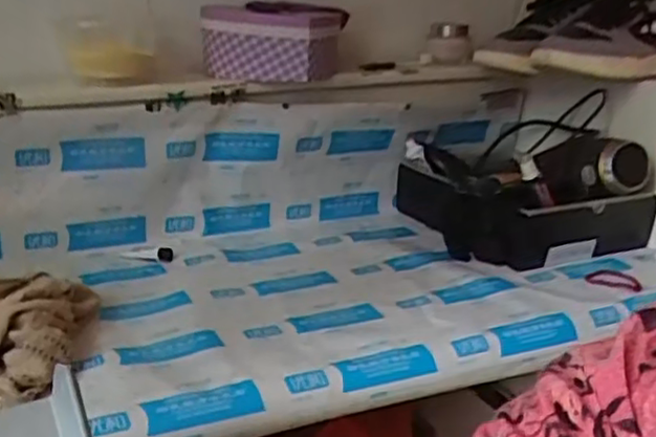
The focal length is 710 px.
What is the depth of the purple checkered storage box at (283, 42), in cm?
92.8
